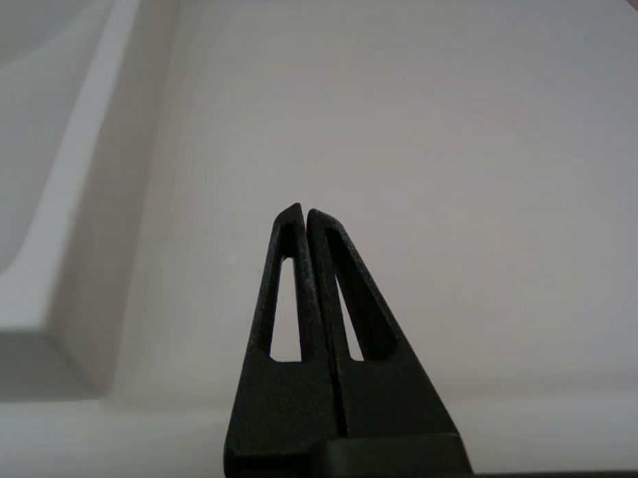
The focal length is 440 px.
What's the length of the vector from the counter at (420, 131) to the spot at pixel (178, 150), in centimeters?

16.0 centimeters

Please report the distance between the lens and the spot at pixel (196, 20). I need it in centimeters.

37.3 centimeters

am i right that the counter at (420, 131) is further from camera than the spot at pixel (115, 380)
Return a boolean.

true

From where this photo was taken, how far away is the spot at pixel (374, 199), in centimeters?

26.3 centimeters

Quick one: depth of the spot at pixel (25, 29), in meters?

0.336 meters

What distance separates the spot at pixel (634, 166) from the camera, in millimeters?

290 millimeters

